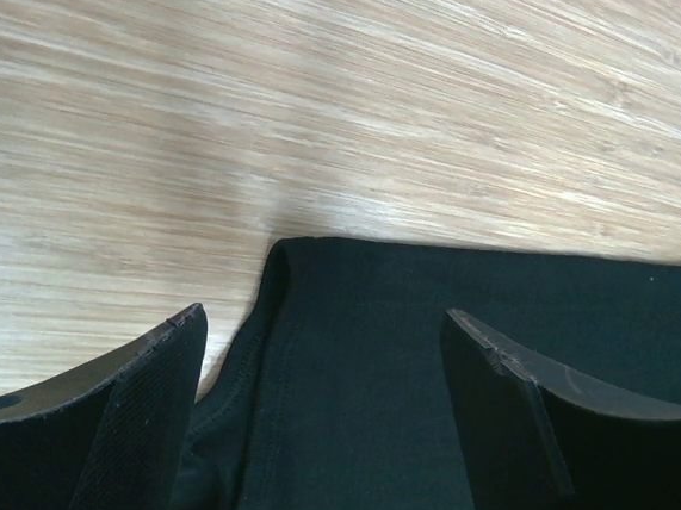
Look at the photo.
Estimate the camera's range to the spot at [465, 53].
0.192 meters
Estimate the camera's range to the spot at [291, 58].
0.169 meters
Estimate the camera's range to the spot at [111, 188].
0.158 meters
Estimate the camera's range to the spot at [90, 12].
0.144 meters
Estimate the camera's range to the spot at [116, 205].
0.159 meters
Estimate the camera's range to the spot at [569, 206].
0.230 meters
